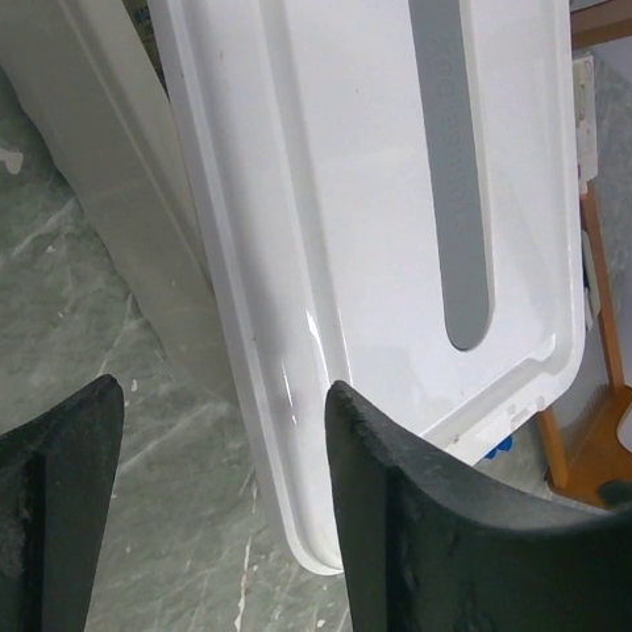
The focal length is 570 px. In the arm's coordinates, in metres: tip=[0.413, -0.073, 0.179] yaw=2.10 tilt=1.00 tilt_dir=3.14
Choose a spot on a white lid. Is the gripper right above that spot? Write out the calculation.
White lid: pixel (295, 84)
Spot straight below the gripper: (23, 331)
Error right in the picture ≈ 0.031 m
Error up in the picture ≈ 0.085 m
Picture right, in the arm's axes = (cos(yaw), sin(yaw)) = (cos(2.10), sin(2.10)) = (-0.505, 0.863)
Picture up, in the arm's axes = (-sin(yaw), cos(yaw)) = (-0.863, -0.505)
Move = error right × picture right + error up × picture up = 0.031 × (-0.505, 0.863) + 0.085 × (-0.863, -0.505) = (-0.089, -0.016) m
Target = tip + move = (0.413, -0.073) + (-0.089, -0.016) = (0.324, -0.089) m
Length of the move = √((-0.089)² + (-0.016)²) = 0.090 m
Lined up (within 0.02 m)? 0.090 ≥ 0.02, so no
